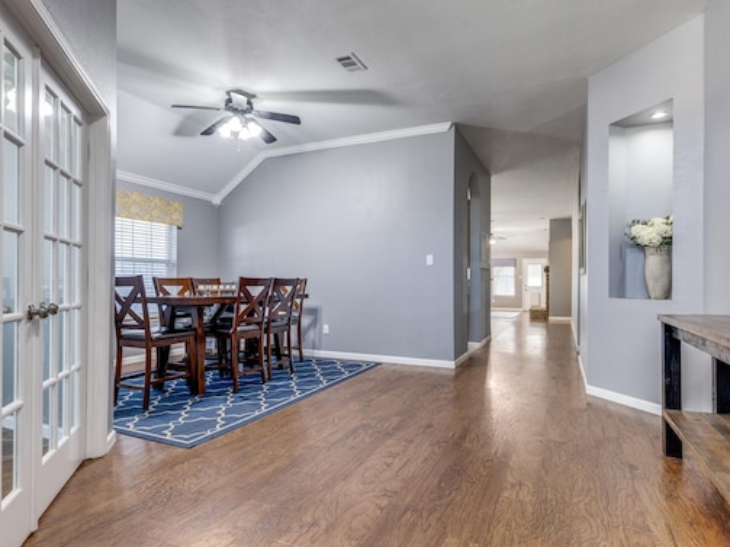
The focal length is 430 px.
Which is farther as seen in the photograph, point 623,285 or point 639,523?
point 623,285

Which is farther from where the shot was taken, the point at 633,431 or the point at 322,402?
the point at 322,402

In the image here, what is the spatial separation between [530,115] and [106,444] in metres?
4.38

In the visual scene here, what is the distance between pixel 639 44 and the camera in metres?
3.02

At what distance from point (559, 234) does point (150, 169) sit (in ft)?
28.1

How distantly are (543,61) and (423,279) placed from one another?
2263 mm

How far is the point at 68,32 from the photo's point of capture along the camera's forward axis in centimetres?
182

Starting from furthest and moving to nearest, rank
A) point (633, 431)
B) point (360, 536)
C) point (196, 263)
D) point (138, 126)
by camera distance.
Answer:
1. point (196, 263)
2. point (138, 126)
3. point (633, 431)
4. point (360, 536)

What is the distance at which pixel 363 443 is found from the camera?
237 centimetres

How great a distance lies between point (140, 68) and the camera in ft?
11.7

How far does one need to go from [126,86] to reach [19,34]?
2.70m

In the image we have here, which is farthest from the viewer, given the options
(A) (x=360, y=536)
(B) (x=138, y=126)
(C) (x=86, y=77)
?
(B) (x=138, y=126)

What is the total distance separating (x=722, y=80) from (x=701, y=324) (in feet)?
5.13

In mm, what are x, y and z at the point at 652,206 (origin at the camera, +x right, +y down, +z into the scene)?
(2143, -495, 3183)

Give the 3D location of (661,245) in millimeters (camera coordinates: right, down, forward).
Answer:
(2007, -184, 2884)

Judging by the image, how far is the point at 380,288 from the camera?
4873mm

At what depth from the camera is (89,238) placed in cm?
219

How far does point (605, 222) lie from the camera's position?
3.26m

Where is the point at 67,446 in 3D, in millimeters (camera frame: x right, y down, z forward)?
(-1324, 772, 1943)

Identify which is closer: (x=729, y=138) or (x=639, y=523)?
(x=639, y=523)

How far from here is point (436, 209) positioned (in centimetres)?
458

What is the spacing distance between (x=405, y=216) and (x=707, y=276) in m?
2.79

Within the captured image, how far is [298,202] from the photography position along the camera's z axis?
5.42 m
